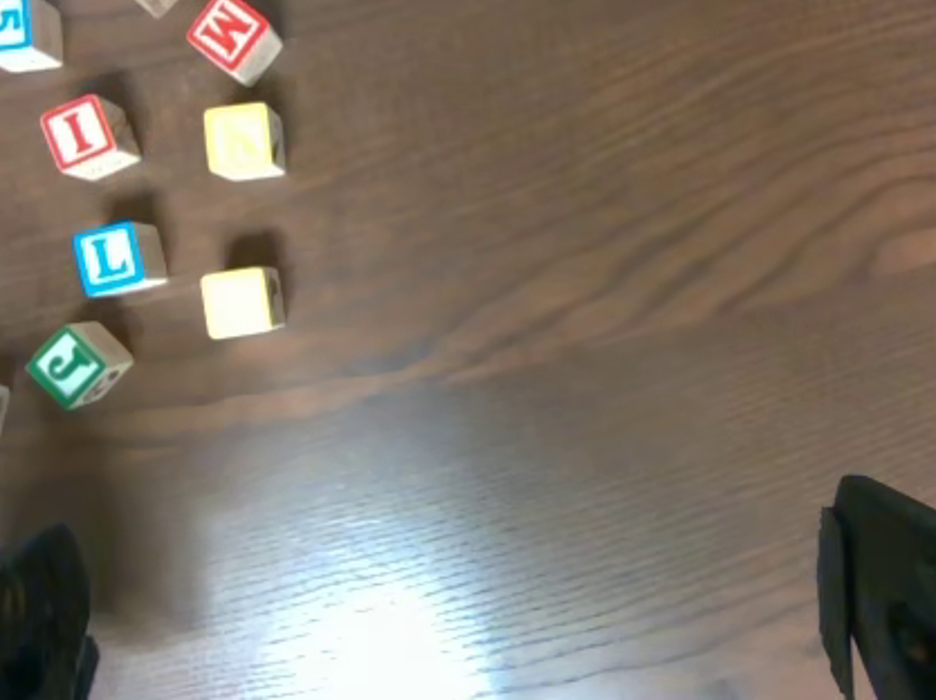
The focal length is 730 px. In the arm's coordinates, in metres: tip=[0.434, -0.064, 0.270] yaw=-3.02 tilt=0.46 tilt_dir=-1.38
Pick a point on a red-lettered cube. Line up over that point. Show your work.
Red-lettered cube: at (88, 131)
Going straight down, the gripper lands at: (452, 378)
Gap right in the image: about -0.175 m
Gap up in the image: about 0.119 m
Image right, in the arm's axes = (cos(yaw), sin(yaw)) = (cos(-3.02), sin(-3.02)) = (-0.993, -0.121)
Image up, in the arm's axes = (-sin(yaw), cos(yaw)) = (0.121, -0.993)
Move = gap right * image right + gap up * image up = -0.175 * (-0.993, -0.121) + 0.119 * (0.121, -0.993) = (0.188, -0.097) m
Goal = tip + move = (0.434, -0.064) + (0.188, -0.097) = (0.622, -0.161) m
Length of the move = sqrt(0.188^2 + (-0.097)^2) = 0.212 m
Lined up already (within 0.02 m)? 0.212 >= 0.02, so no
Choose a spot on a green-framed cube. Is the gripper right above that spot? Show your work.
Green-framed cube: at (77, 364)
Going straight down, the gripper lands at: (452, 378)
Gap right in the image: about -0.180 m
Gap up in the image: about 0.007 m
Image right, in the arm's axes = (cos(yaw), sin(yaw)) = (cos(-3.02), sin(-3.02)) = (-0.993, -0.121)
Image up, in the arm's axes = (-sin(yaw), cos(yaw)) = (0.121, -0.993)
Move = gap right * image right + gap up * image up = -0.180 * (-0.993, -0.121) + 0.007 * (0.121, -0.993) = (0.180, 0.015) m
Goal = tip + move = (0.434, -0.064) + (0.180, 0.015) = (0.614, -0.049) m
Length of the move = sqrt(0.180^2 + 0.015^2) = 0.181 m
Lined up (within 0.02 m)? 0.181 >= 0.02, so no
